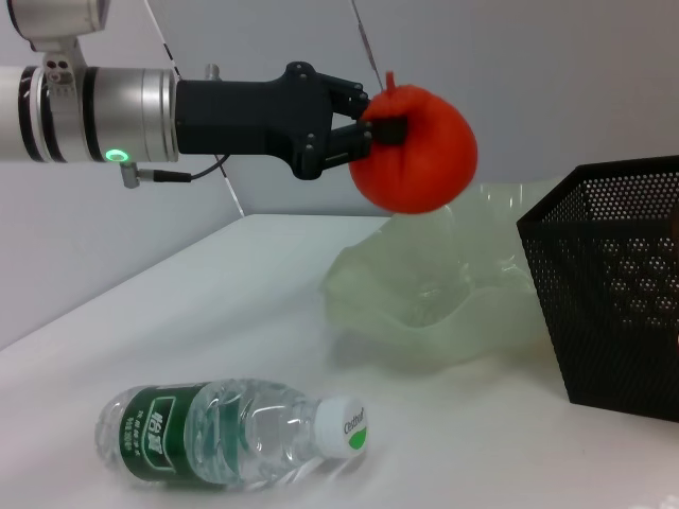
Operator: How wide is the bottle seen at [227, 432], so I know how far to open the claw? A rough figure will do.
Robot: 6 cm
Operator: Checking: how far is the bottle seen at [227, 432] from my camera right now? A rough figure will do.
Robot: 36 cm
